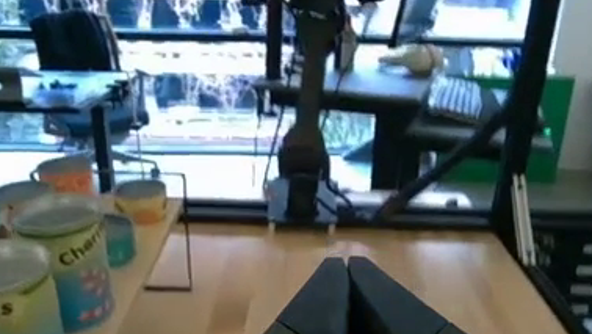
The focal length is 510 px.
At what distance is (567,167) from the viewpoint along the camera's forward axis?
140.27 inches

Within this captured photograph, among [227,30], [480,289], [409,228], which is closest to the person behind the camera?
[480,289]

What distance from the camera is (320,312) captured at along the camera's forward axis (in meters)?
0.076

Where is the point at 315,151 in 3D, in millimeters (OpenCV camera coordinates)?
(33, -26, 874)

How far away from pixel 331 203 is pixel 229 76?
2636 millimetres

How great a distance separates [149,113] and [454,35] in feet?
7.066

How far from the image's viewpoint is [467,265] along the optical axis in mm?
811

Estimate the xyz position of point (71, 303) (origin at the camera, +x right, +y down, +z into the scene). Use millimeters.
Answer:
(-178, 108, 395)

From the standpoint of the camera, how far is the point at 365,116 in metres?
1.343

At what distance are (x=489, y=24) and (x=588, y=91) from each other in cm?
78.6

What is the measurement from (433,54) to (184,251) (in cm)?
107.7

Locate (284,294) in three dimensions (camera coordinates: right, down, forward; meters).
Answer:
(-0.017, 0.183, 0.722)

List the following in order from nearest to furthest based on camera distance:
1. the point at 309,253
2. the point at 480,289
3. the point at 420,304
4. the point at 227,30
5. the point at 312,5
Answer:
the point at 420,304, the point at 312,5, the point at 480,289, the point at 309,253, the point at 227,30

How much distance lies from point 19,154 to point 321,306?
3.887 meters

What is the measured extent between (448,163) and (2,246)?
2.332 ft

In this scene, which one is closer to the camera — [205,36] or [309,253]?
[309,253]

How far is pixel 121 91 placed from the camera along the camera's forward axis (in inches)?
93.43

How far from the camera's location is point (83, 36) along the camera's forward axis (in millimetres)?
2906

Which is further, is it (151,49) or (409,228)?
(151,49)

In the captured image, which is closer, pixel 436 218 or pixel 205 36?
pixel 436 218

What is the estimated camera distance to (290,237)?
2.894 feet

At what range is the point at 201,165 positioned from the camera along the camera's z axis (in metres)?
3.257

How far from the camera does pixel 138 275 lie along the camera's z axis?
49.2 cm
